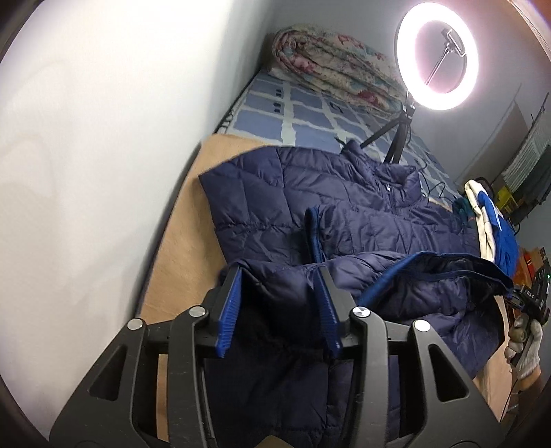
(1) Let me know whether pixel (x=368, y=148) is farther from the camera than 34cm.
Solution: Yep
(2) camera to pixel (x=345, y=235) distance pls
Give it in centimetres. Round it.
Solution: 27cm
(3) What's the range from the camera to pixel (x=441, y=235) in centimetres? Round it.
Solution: 35cm
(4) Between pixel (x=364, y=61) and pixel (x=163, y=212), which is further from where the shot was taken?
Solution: Pixel (x=364, y=61)
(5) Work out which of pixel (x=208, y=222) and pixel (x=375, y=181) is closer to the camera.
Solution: Pixel (x=208, y=222)
